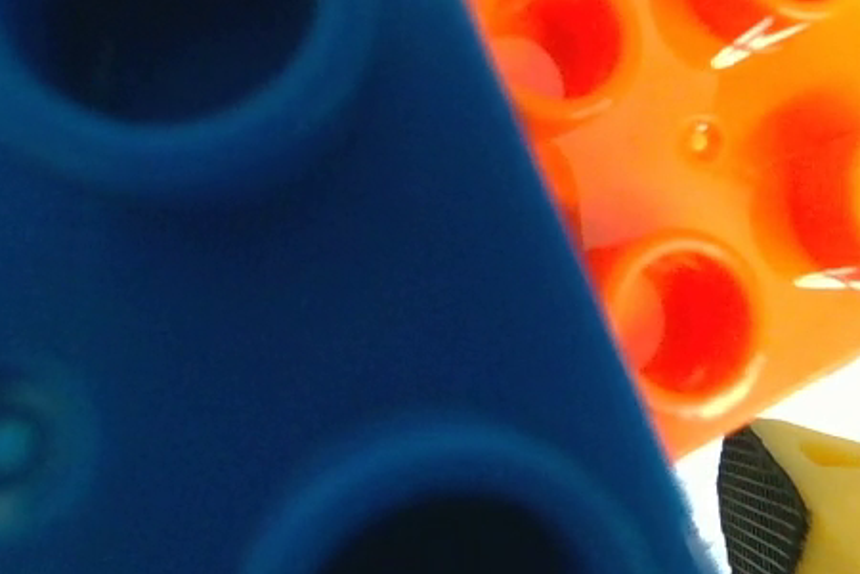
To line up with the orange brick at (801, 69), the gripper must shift right.
